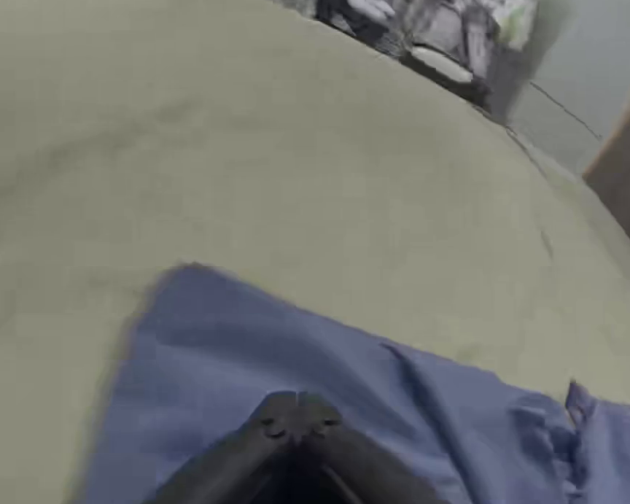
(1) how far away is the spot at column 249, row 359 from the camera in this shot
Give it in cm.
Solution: Approximately 18.4 cm.
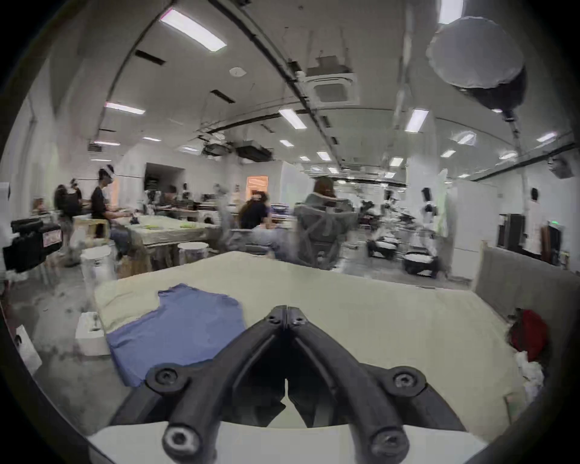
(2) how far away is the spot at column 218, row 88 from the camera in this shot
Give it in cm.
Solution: Approximately 431.4 cm.
